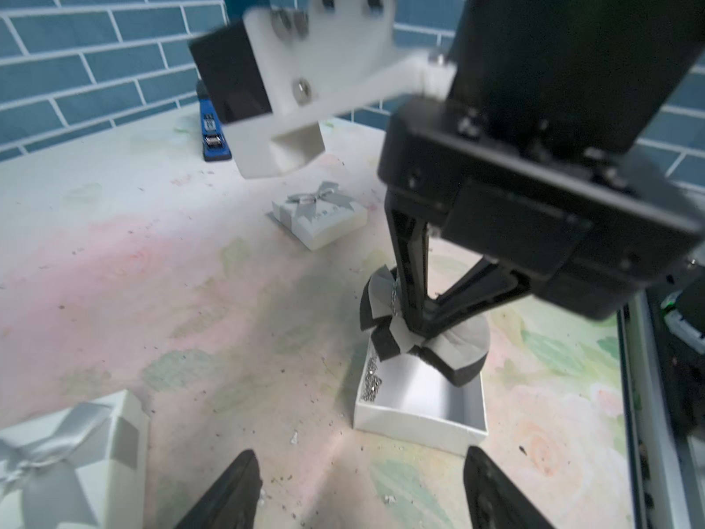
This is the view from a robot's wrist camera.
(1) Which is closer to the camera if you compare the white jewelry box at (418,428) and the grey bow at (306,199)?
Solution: white jewelry box
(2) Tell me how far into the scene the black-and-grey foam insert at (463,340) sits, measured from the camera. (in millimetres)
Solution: 140
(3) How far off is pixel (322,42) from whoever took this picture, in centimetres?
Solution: 10.1
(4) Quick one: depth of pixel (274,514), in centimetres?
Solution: 14.2
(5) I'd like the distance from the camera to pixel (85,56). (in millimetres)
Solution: 460
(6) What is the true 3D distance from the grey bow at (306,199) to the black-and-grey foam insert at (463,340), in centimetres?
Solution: 21.1
